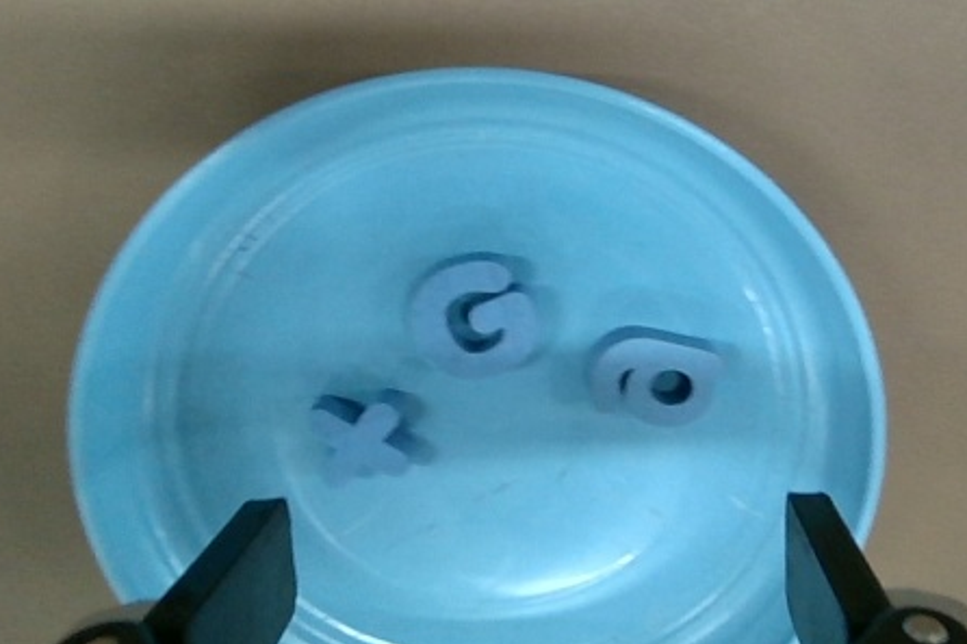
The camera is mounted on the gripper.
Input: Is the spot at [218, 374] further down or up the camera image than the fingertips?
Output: up
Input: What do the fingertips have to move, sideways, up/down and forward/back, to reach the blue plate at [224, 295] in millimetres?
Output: left: 79, up: 34 and forward: 46
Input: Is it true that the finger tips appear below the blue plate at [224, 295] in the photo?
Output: yes
